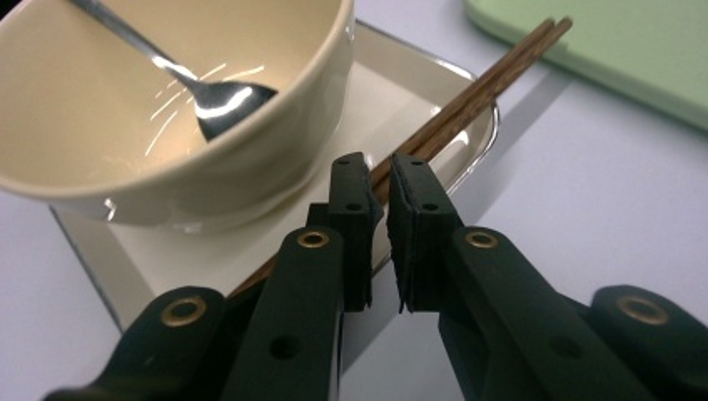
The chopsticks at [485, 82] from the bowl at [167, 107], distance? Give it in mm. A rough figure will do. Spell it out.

one hundred thirty-nine millimetres

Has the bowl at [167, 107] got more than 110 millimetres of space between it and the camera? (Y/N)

Y

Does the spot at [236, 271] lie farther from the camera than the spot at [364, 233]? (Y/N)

Y

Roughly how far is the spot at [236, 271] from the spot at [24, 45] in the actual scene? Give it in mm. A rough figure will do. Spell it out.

one hundred eight millimetres

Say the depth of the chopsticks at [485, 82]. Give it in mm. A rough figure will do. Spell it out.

one hundred thirty-three millimetres

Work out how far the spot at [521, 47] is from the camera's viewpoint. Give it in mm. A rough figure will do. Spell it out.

one hundred forty-one millimetres

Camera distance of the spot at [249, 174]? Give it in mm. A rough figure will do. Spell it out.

ninety-six millimetres

